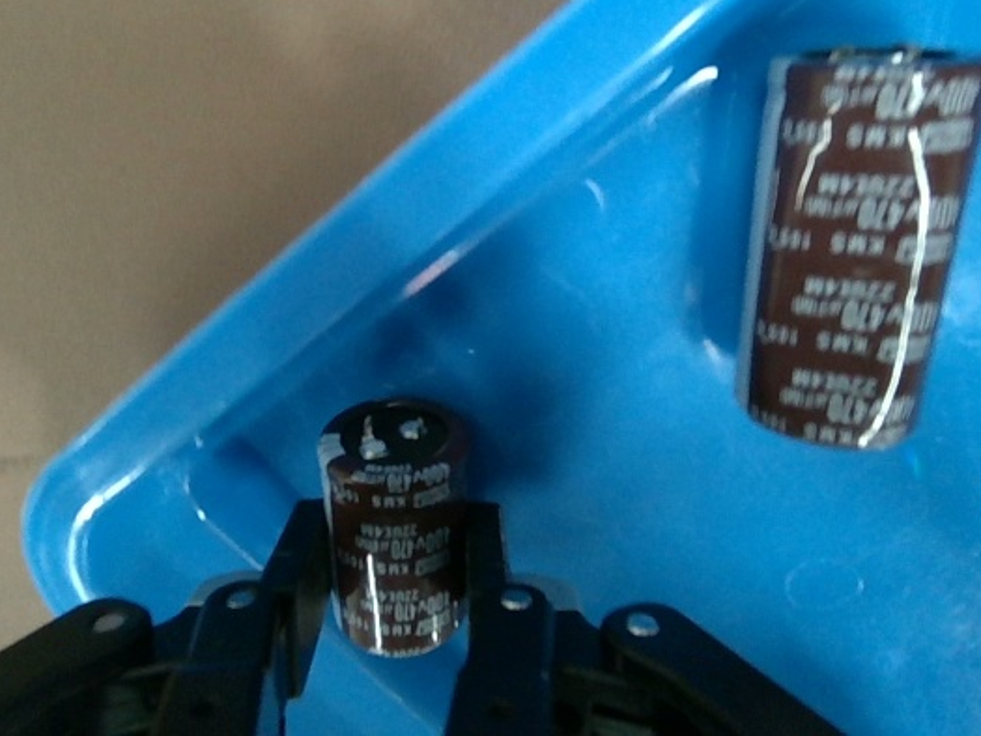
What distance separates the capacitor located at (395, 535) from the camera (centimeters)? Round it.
13 cm.
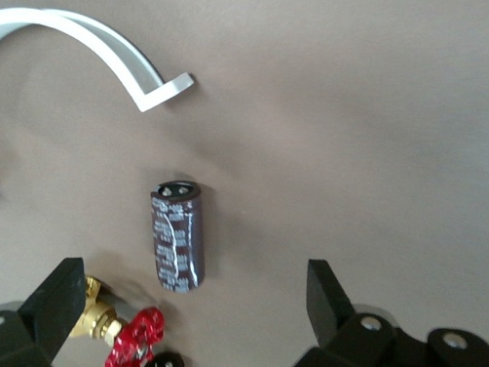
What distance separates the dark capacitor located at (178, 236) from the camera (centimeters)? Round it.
22 cm.
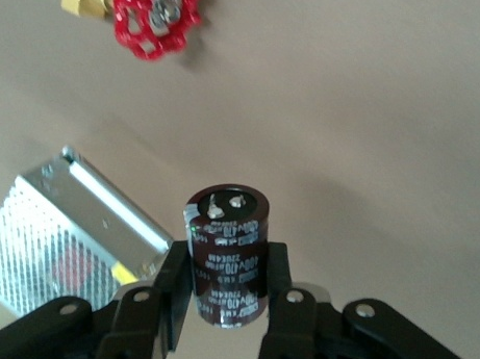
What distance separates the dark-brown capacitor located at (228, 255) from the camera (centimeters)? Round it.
14 cm.
